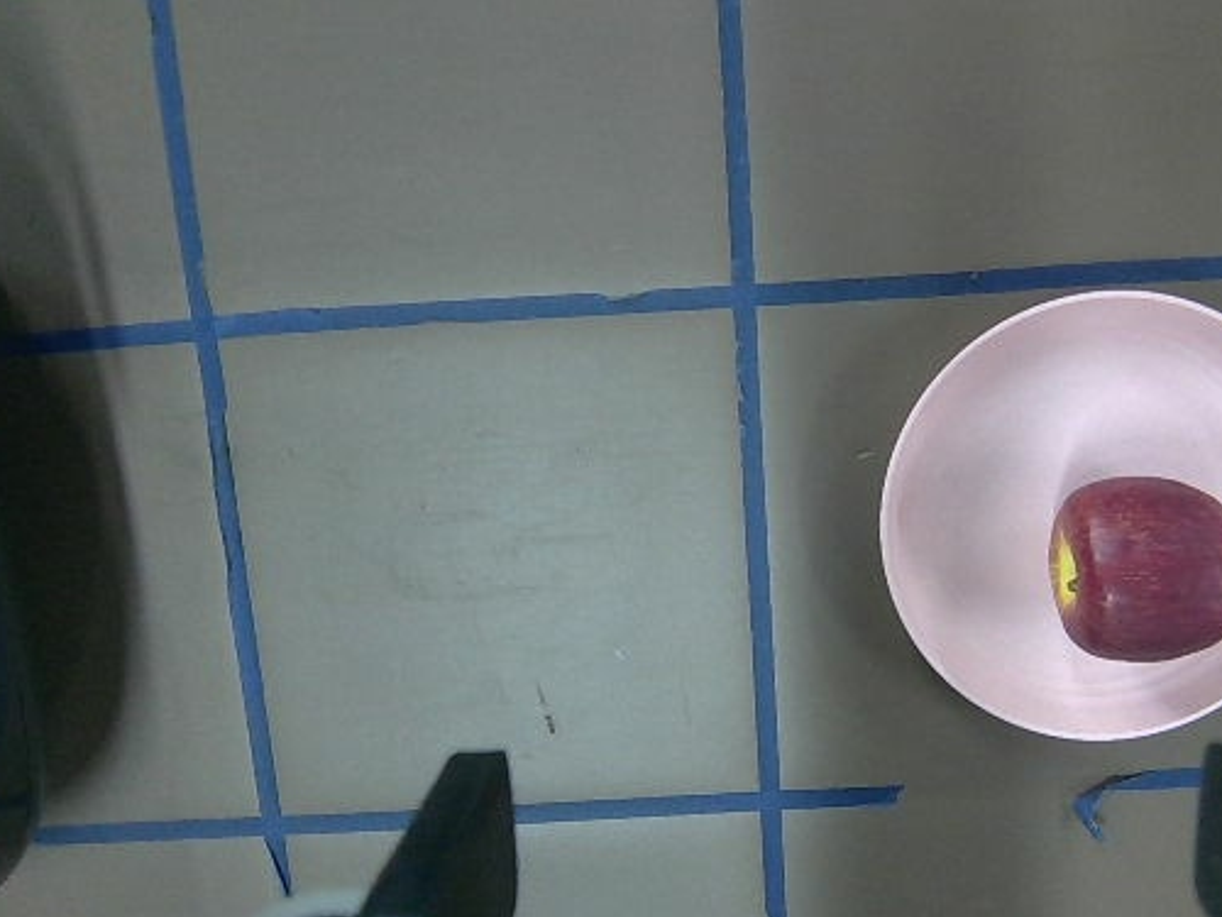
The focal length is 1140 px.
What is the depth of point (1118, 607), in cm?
44.6
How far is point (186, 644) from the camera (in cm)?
53.0
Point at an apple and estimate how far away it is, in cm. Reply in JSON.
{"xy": [1152, 568], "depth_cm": 44.2}
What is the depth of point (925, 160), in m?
0.491
